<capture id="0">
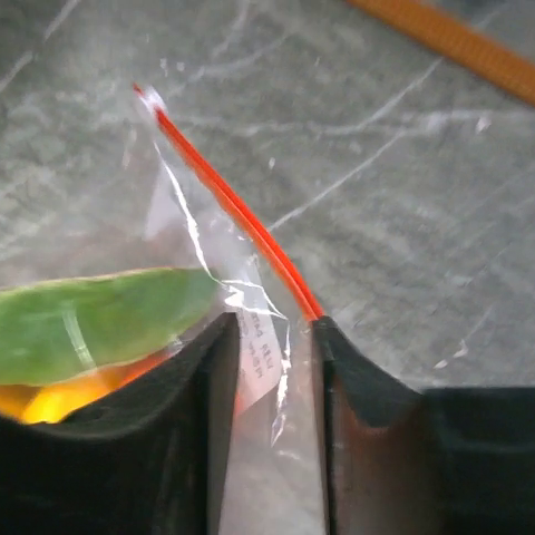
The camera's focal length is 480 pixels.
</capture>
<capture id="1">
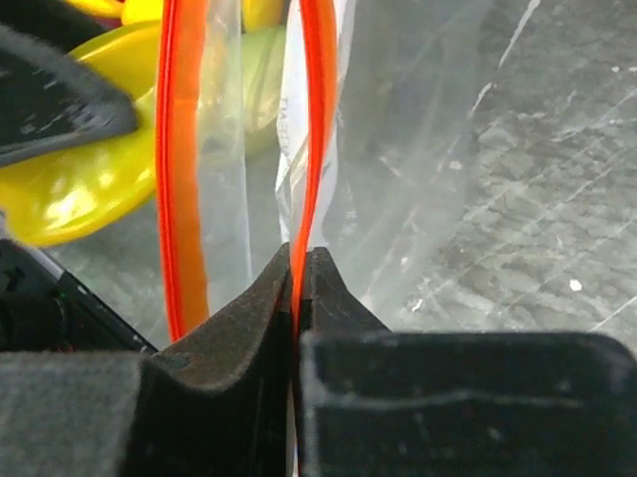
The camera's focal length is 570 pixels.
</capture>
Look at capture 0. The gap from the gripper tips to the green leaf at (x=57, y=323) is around 11.0 centimeters.
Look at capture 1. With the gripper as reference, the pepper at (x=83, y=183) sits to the left.
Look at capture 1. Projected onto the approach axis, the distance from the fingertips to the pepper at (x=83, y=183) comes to 3.3 centimeters.
